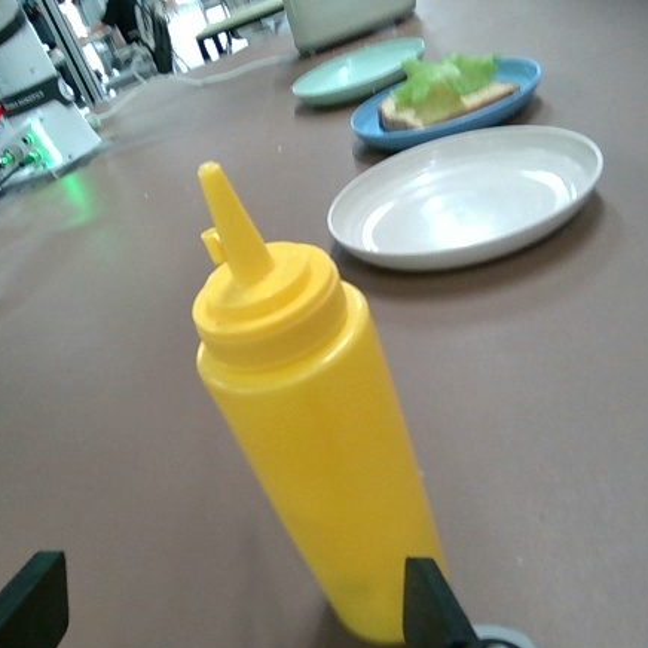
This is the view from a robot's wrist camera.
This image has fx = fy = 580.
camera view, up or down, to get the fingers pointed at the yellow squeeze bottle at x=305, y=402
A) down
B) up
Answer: B
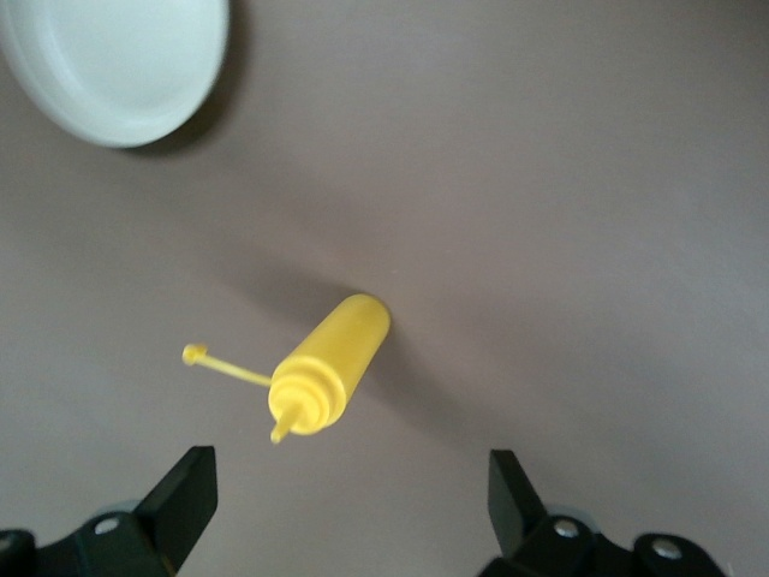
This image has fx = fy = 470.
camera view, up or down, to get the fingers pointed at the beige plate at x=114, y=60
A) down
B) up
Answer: B
